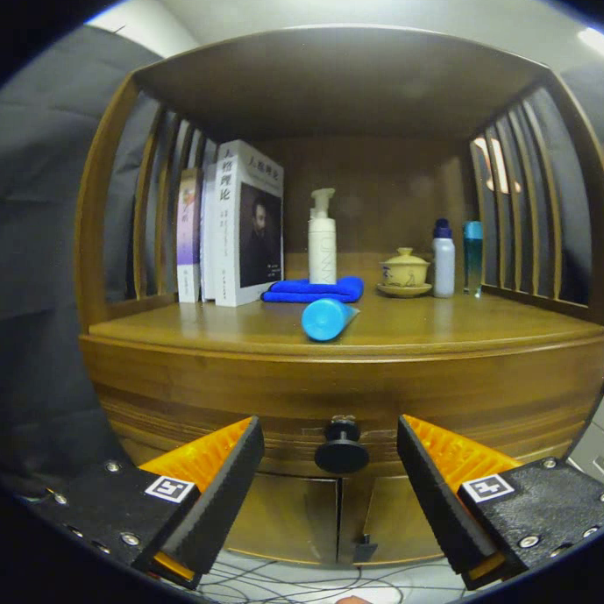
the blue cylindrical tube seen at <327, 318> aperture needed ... 3.3 centimetres
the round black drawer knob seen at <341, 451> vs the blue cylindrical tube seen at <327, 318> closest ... the round black drawer knob
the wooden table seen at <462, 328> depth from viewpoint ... 24.1 centimetres
